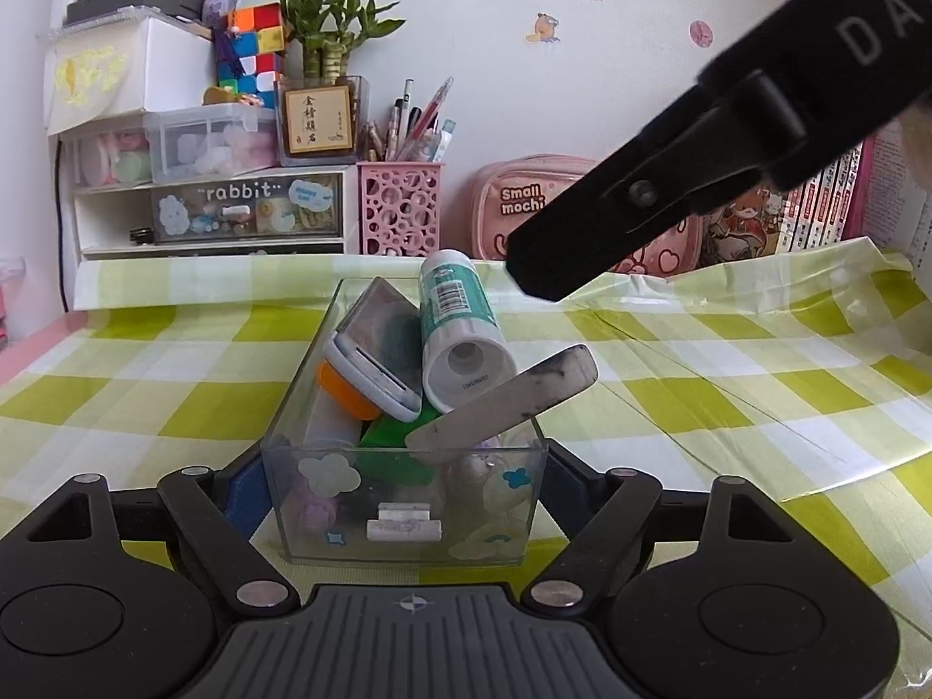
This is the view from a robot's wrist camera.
Which is farther away in this picture, the pink perforated pen holder located at 401,208 or the dirty white eraser located at 508,405? Answer: The pink perforated pen holder.
Okay, and how long is the dirty white eraser located at 508,405, in millimeters? Answer: I make the dirty white eraser located at 508,405 about 48 millimetres.
Depth estimate for the potted plant located at 327,73, please. Measure in millimeters. Answer: I'd say 391 millimetres.
